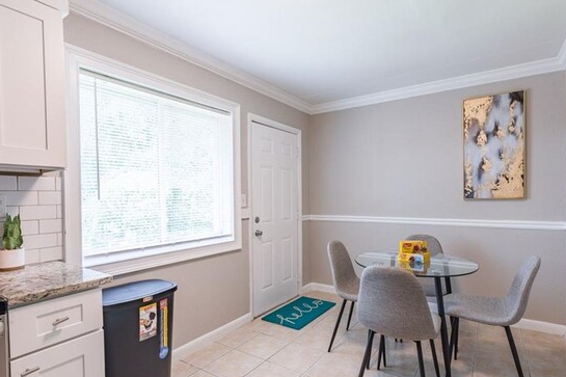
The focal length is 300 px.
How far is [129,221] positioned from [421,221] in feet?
9.28

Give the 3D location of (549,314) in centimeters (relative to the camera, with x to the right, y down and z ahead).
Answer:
(245, 116, 260)

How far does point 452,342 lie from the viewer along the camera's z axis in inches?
82.4

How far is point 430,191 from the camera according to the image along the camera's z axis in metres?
3.24

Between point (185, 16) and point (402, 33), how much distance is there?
61.1 inches

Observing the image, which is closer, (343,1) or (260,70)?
(343,1)

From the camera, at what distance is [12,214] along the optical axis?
5.61 feet

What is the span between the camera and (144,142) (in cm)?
238

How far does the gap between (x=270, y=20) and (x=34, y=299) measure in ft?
6.68

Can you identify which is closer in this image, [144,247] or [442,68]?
[144,247]

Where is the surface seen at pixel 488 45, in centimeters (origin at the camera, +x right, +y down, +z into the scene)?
(168, -116, 242)

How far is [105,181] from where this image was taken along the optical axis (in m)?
2.16

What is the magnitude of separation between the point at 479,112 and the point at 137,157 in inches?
124

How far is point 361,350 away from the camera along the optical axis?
244 centimetres

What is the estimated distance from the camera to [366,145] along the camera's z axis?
3703 mm

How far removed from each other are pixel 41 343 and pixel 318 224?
318 centimetres

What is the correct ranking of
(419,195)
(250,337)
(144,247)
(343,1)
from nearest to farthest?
(343,1)
(144,247)
(250,337)
(419,195)

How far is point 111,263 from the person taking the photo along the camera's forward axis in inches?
81.5

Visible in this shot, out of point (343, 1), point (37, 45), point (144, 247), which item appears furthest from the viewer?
point (144, 247)

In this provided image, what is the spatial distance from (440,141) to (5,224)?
11.6ft

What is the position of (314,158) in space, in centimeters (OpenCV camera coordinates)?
(43, -40, 414)

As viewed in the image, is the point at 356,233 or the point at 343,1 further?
the point at 356,233

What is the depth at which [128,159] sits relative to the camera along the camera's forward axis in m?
2.28
